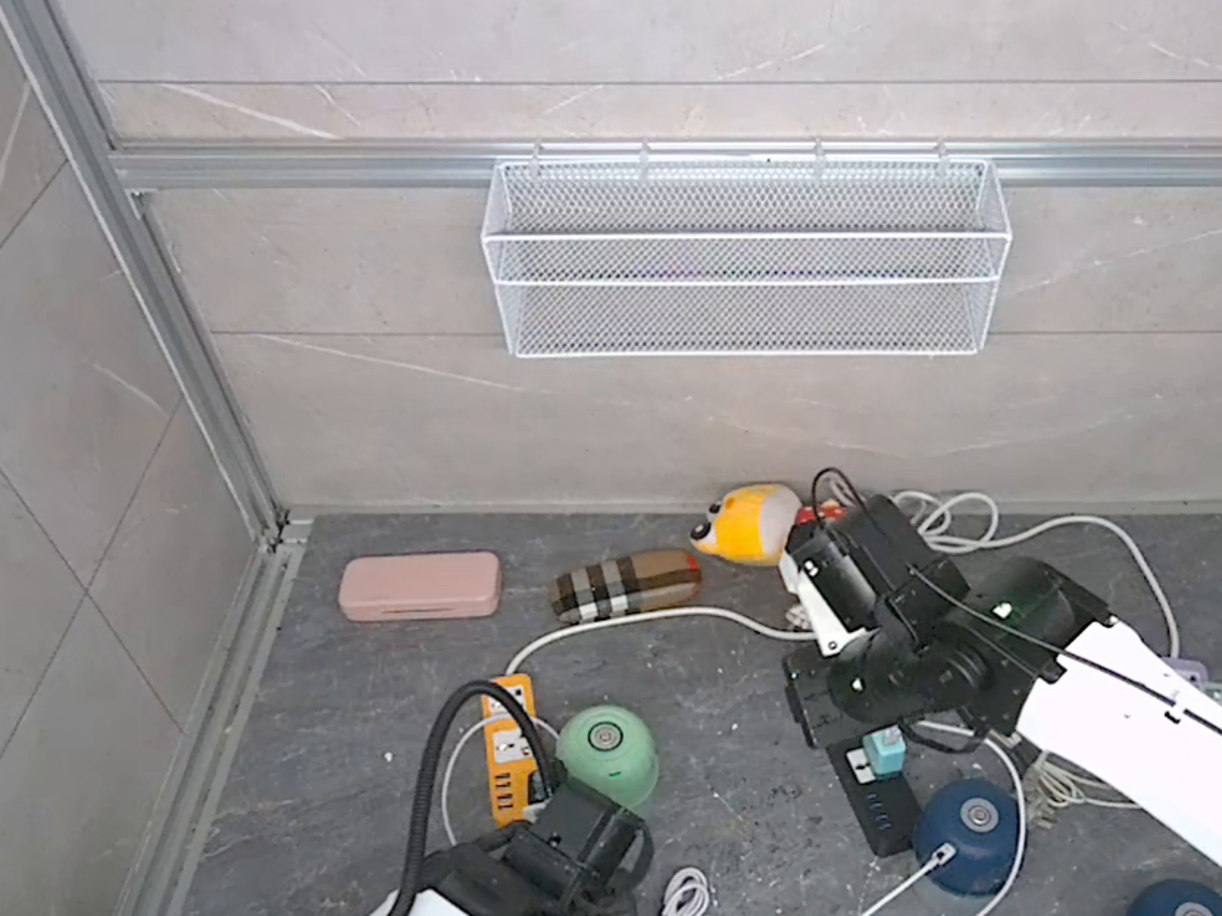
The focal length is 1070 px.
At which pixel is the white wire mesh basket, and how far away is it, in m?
(856, 269), 0.902 m
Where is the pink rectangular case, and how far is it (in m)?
(399, 584), 1.154 m
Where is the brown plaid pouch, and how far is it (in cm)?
(609, 585), 112.2 cm
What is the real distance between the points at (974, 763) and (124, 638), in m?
0.800
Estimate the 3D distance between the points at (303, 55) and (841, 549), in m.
0.645
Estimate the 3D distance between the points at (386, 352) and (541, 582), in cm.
28.7
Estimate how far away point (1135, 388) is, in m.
1.140
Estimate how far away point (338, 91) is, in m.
0.901
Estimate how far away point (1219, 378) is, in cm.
112.7
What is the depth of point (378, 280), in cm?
103.5
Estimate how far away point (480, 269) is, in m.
0.882
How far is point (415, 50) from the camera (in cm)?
87.3
